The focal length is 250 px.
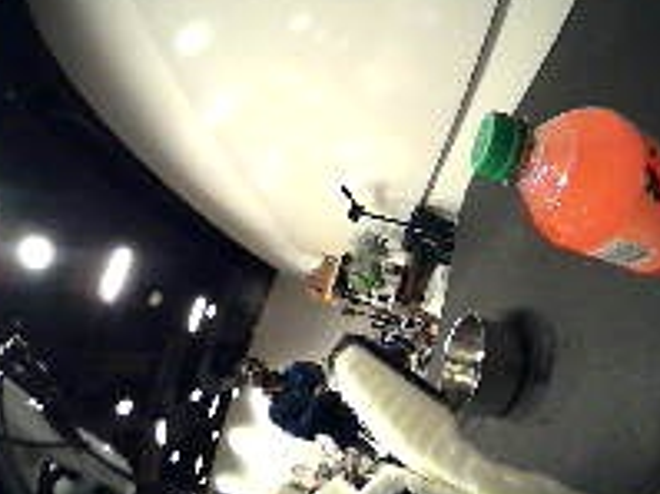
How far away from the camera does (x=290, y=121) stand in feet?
3.489

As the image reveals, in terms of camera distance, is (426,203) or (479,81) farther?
(426,203)

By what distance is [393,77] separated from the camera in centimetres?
65.6

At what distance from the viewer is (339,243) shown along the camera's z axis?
2.571 meters

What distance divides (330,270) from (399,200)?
1.814 metres

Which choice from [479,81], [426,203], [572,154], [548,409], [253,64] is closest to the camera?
[572,154]

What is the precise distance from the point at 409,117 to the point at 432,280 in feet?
3.520

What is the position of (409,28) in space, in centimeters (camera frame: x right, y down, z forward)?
(18.4, -55.4, 48.0)

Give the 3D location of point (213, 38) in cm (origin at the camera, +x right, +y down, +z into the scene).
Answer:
(-47.8, -75.9, 73.6)

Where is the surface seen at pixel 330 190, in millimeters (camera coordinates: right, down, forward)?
(-5, -349, 1572)

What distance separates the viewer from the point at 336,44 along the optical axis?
0.619 metres

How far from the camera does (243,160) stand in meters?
1.670

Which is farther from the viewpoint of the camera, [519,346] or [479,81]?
[479,81]

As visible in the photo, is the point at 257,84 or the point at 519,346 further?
the point at 257,84

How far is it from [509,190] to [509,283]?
253 millimetres

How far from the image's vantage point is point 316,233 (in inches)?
101.42

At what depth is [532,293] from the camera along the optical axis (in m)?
0.329

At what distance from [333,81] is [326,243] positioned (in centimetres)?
206.6

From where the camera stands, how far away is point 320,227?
2.347m

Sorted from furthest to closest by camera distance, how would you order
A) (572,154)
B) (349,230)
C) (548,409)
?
(349,230) → (548,409) → (572,154)

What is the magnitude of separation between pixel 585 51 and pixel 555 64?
131 mm

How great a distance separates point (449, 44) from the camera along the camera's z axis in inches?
18.68

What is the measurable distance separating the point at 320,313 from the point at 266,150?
6.040 m
